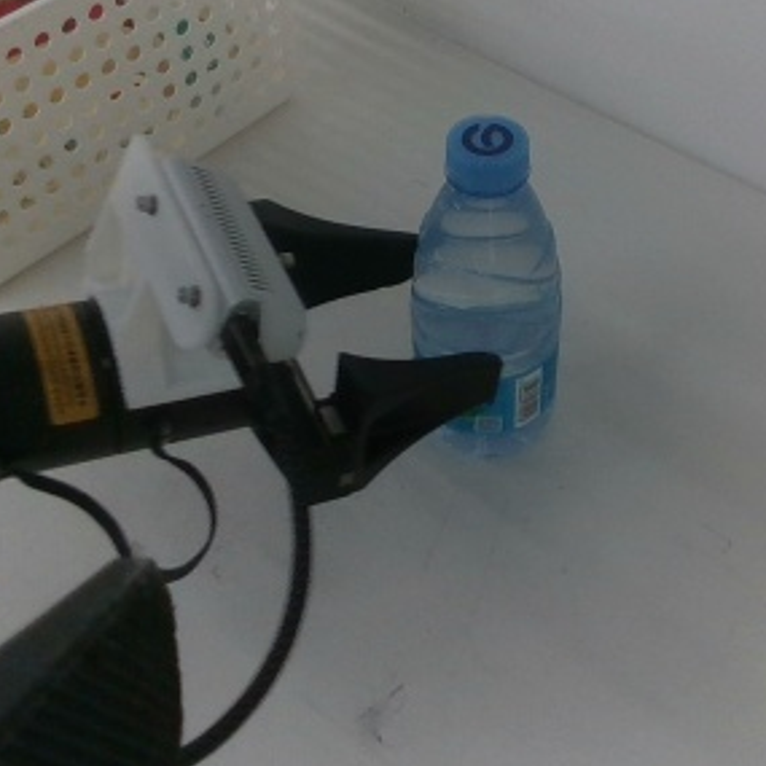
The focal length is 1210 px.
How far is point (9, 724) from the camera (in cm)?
8.5
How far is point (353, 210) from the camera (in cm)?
68.6
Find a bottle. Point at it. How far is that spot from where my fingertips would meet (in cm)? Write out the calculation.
Where the fingertips would meet: at (550, 652), depth ≈ 11.9 cm
Bottle: at (490, 286), depth ≈ 47.3 cm
Forward = object depth − fingertip depth = 47.3 − 11.9 = 35.4 cm
Right of the fingertips ≈ -0.4 cm
Down from the fingertips ≈ -4.8 cm
Straight-line distance = √(forward² + right² + down²) = √(35.4² + (-0.4)² + (-4.8)²) = 35.7 cm
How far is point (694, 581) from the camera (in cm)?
53.2
